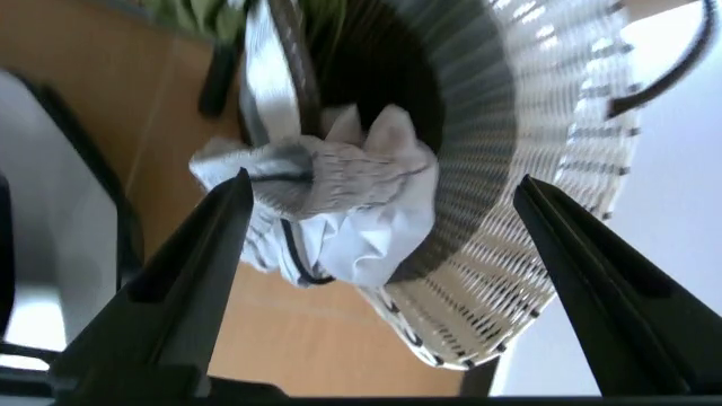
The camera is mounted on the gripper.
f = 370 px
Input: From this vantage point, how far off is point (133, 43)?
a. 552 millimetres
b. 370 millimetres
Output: a
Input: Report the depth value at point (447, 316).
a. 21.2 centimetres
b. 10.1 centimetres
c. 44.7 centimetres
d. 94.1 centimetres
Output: c
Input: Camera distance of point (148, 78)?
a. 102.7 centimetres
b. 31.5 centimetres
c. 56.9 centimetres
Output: c
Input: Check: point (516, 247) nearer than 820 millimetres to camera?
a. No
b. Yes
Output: b
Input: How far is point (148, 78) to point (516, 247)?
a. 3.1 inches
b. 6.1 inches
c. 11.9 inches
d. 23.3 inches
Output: d
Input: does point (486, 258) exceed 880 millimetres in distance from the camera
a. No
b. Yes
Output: a
